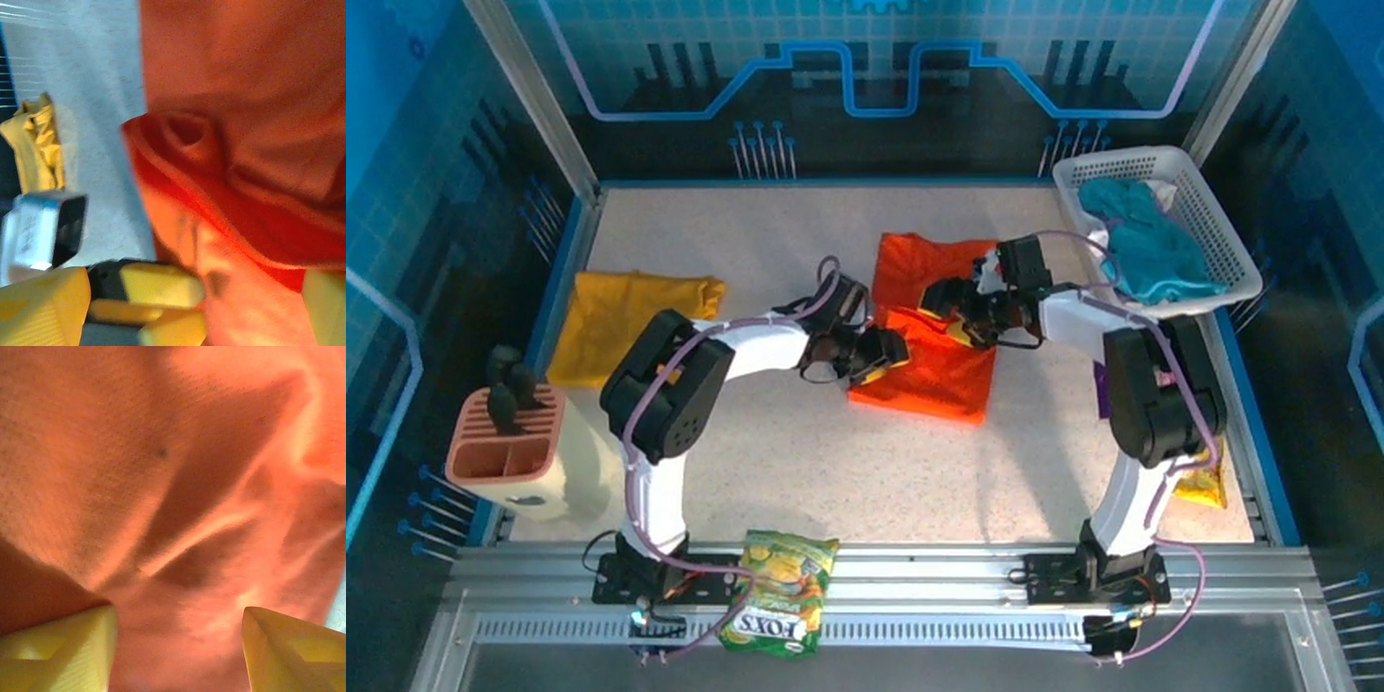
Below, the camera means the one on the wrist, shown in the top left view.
The approach depth from the fingertips to the folded orange hem at (x=262, y=239) is about 1 in.
Aligning the TCP with the folded orange hem at (x=262, y=239) requires a shift to the right.
